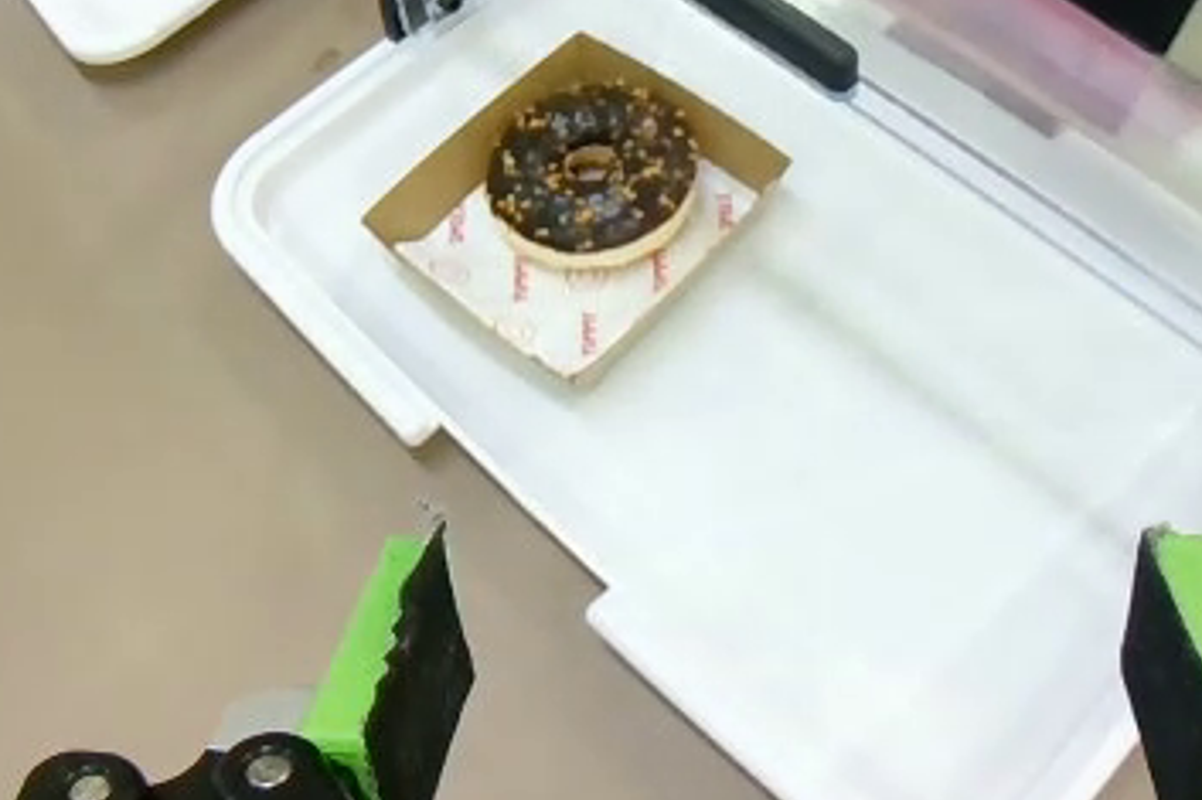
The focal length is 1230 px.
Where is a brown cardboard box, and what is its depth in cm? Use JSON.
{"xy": [437, 185], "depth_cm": 53.8}
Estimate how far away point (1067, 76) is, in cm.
36.2
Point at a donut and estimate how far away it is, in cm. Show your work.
Location: (597, 168)
Opposite edges: (488, 175), (696, 175)
Span in pixels = 696 − 488 = 208 px
True span ≈ 9.2 cm
Distance from the camera = focal length × true span / span in pixels = 1230 × 9.2 / 208 = 54.4 cm
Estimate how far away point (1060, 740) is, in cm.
41.2
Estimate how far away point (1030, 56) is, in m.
0.365
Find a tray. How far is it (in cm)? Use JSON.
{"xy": [883, 621], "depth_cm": 44.5}
